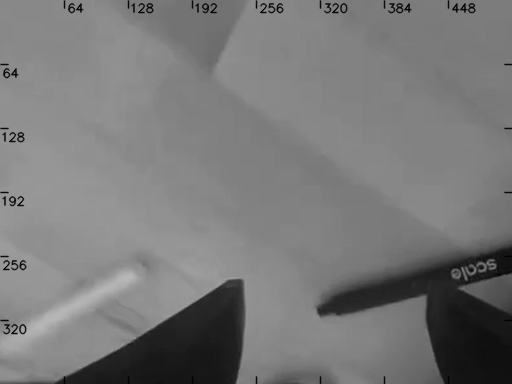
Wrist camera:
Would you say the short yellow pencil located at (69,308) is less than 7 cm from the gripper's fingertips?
No.

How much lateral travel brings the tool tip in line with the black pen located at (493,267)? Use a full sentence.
The off-center distance of the black pen located at (493,267) from the gripper centerline is 6.7 cm right.

